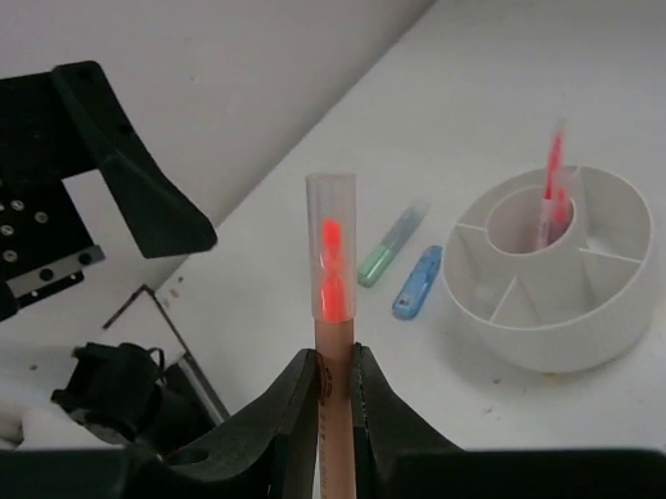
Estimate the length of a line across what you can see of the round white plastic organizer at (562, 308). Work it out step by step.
Actual span ≈ 14.4 cm
Edge pixels: (444, 277), (652, 264)
Apparent span = √((652 − 444)² + (277 − 264)²) = 208 px
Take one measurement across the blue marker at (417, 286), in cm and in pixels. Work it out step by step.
Actual span ≈ 8.6 cm
Edge pixels: (400, 318), (440, 247)
Apparent span = √((440 − 400)² + (318 − 247)²) = 81 px
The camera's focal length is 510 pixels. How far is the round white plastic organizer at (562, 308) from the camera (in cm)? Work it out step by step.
Depth = focal length × actual span / apparent span = 510 × 14.4 / 208 = 35.3 cm
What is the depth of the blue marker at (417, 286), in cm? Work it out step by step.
Depth = focal length × actual span / apparent span = 510 × 8.6 / 81 = 54.1 cm
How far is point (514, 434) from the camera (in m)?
0.39
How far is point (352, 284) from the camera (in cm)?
13.8
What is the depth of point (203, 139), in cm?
75.6
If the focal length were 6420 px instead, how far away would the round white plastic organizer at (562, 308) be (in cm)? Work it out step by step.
Depth = focal length × actual span / apparent span = 6420 × 14.4 / 208 = 444.5 cm
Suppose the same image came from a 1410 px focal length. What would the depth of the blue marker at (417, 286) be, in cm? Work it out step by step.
Depth = focal length × actual span / apparent span = 1410 × 8.6 / 81 = 149.7 cm
